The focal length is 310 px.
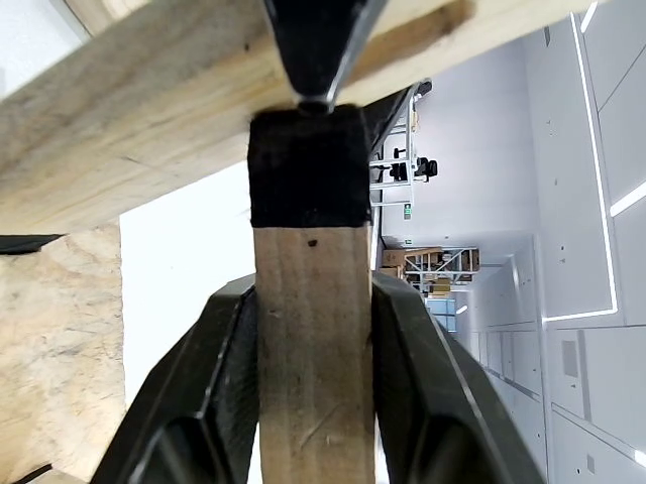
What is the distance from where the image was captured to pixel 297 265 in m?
0.074

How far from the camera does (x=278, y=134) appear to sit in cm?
7.3

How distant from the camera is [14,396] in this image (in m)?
0.120

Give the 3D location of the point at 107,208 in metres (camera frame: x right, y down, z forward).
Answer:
(-0.076, -0.019, 0.111)

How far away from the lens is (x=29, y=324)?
127 mm

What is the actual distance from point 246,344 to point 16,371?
0.120 meters

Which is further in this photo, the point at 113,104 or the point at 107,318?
the point at 107,318

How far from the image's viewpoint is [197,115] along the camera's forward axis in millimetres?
72

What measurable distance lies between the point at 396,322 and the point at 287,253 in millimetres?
30

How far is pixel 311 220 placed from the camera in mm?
73

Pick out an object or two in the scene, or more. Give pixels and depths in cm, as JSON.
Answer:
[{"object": "crossbar", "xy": [308, 332], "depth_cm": 7.5}]

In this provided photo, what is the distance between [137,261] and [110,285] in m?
0.020

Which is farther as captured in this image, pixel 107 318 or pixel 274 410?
pixel 107 318

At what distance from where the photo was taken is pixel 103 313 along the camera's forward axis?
15.6cm

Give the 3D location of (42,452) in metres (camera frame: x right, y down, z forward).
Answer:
(-0.118, 0.082, 0.128)

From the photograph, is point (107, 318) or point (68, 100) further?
point (107, 318)

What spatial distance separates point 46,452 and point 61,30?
18.8cm

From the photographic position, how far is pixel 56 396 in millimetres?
134
